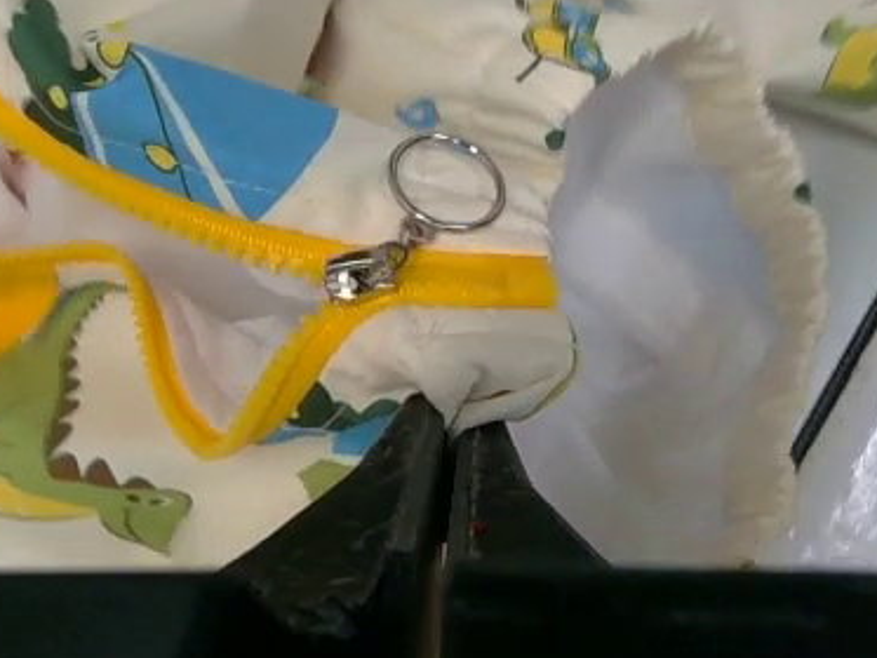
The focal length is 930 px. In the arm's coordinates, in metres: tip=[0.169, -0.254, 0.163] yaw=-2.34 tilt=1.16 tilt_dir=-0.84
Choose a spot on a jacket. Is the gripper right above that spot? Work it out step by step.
Jacket: pixel (165, 130)
Spot straight below the gripper: (401, 501)
Offset right in the picture ≈ -0.049 m
Offset up in the picture ≈ 0.047 m
Picture right, in the arm's axes = (cos(yaw), sin(yaw)) = (cos(-2.34), sin(-2.34)) = (-0.696, -0.718)
Picture up, in the arm's axes = (-sin(yaw), cos(yaw)) = (0.718, -0.696)
Move = offset right × picture right + offset up × picture up = -0.049 × (-0.696, -0.718) + 0.047 × (0.718, -0.696) = (0.068, 0.002) m
New position = tip + move = (0.169, -0.254) + (0.068, 0.002) = (0.237, -0.252) m
Length of the move = √(0.068² + 0.002²) = 0.068 m
Lined up (within 0.02 m)? 0.068 ≥ 0.02, so no
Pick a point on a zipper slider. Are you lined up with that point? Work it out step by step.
Zipper slider: pixel (356, 271)
Spot straight below the gripper: (401, 501)
Offset right in the picture ≈ -0.017 m
Offset up in the picture ≈ 0.021 m
Picture right, in the arm's axes = (cos(yaw), sin(yaw)) = (cos(-2.34), sin(-2.34)) = (-0.696, -0.718)
Picture up, in the arm's axes = (-sin(yaw), cos(yaw)) = (0.718, -0.696)
Move = offset right × picture right + offset up × picture up = -0.017 × (-0.696, -0.718) + 0.021 × (0.718, -0.696) = (0.027, -0.002) m
New position = tip + move = (0.169, -0.254) + (0.027, -0.002) = (0.196, -0.256) m
Length of the move = √(0.027² + (-0.002)²) = 0.027 m
Lined up (within 0.02 m)? 0.027 ≥ 0.02, so no
